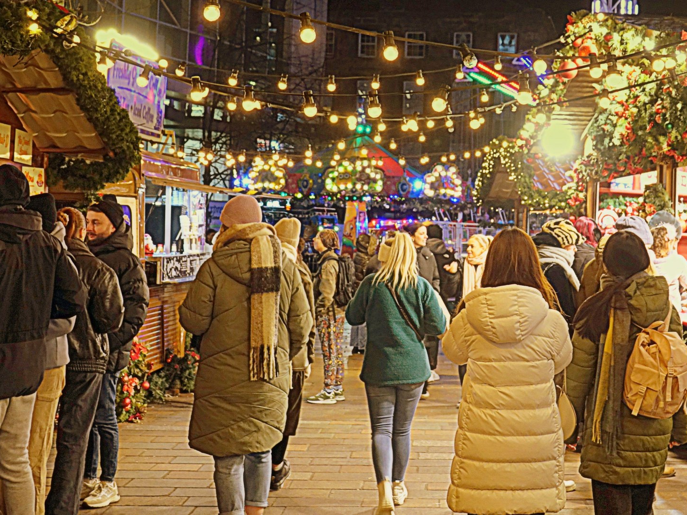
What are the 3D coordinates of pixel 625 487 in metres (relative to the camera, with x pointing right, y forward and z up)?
(1.36, 3.61, -1.11)

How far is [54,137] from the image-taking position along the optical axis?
7239 millimetres

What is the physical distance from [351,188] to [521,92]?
1388cm

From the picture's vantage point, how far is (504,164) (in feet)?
45.9

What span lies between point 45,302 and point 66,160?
13.2 ft

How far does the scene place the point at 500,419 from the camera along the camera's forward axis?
3357 millimetres

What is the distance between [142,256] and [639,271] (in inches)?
246

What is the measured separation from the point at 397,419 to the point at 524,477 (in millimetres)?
1540

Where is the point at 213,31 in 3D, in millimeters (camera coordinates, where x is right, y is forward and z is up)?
(-4563, 26907, 7959)

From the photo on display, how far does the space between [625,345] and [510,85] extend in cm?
938

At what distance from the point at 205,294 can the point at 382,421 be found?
151cm

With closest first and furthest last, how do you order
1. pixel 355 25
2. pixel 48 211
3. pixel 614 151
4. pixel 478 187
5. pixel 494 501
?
1. pixel 494 501
2. pixel 48 211
3. pixel 614 151
4. pixel 478 187
5. pixel 355 25

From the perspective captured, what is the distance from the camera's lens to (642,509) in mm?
3682

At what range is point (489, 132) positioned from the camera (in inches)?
1369

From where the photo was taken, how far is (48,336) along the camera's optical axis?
396 centimetres

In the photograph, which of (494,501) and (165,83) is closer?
(494,501)

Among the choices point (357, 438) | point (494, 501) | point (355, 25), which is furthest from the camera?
point (355, 25)

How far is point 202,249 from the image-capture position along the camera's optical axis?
13878 millimetres

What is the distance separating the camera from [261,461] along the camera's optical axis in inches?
159

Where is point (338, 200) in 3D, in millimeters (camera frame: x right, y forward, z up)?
(-127, 21989, 1634)

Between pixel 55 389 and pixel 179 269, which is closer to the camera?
pixel 55 389

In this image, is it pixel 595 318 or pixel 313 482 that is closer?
pixel 595 318

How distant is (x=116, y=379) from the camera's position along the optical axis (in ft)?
16.5
